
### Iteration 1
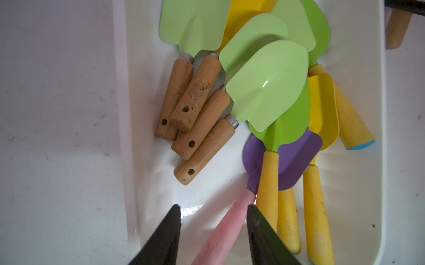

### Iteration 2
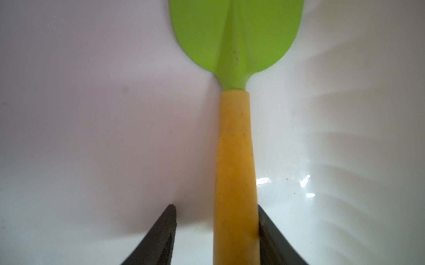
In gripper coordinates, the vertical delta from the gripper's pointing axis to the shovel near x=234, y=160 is 4.0 cm up.
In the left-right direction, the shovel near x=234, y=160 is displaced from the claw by 1.1 cm to the right.
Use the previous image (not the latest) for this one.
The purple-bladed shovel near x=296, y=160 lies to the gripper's right.
